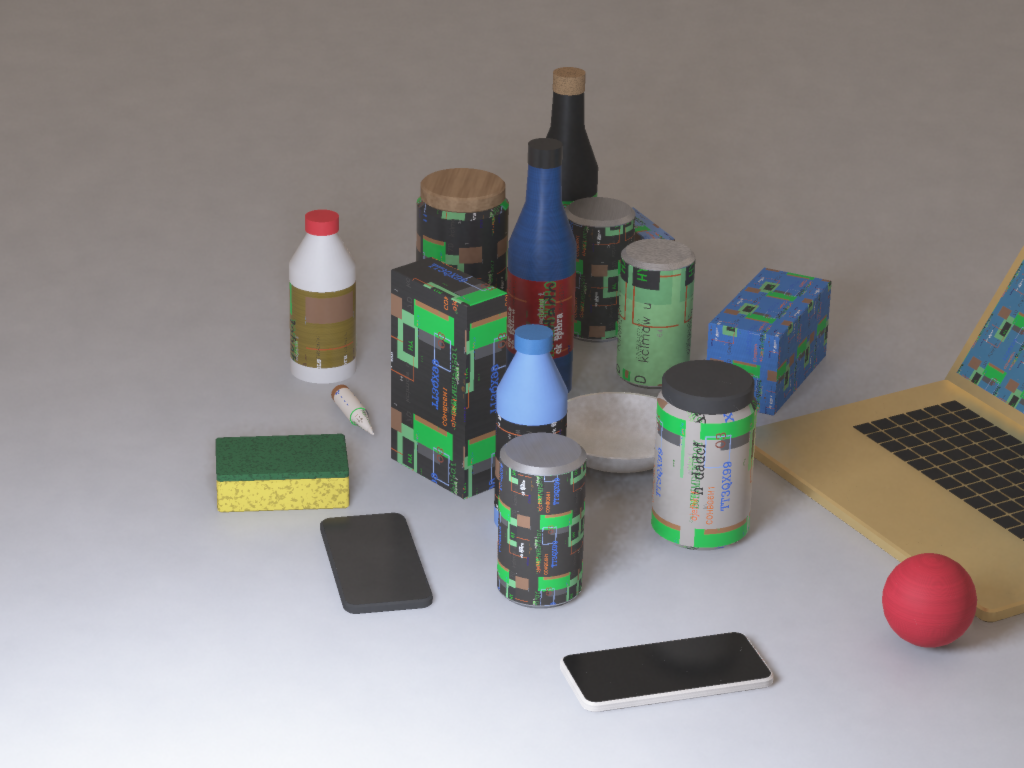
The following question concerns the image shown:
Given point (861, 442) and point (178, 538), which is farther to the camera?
point (861, 442)

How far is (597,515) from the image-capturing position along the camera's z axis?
2.232 meters

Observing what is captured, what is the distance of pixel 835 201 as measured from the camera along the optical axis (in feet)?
9.399

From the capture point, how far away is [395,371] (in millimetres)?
2274

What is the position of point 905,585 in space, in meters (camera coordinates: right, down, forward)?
(0.292, 0.149, 2.024)

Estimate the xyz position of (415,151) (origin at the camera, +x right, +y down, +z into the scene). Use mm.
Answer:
(-105, -253, 2971)

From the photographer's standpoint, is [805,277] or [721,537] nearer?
[721,537]

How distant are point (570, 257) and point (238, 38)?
1.048m

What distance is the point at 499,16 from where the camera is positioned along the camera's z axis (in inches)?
133.83

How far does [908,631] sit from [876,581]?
0.393ft

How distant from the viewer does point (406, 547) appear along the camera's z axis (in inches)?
85.03

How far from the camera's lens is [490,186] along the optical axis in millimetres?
2513

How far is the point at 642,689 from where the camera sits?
6.489 ft

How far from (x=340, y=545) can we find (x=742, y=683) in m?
0.360

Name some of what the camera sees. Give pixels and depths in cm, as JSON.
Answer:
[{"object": "jar", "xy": [704, 455], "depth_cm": 213.9}, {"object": "sponge", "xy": [282, 473], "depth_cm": 221.2}]

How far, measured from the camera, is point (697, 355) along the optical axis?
251.4cm

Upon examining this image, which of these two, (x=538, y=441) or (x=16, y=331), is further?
(x=16, y=331)
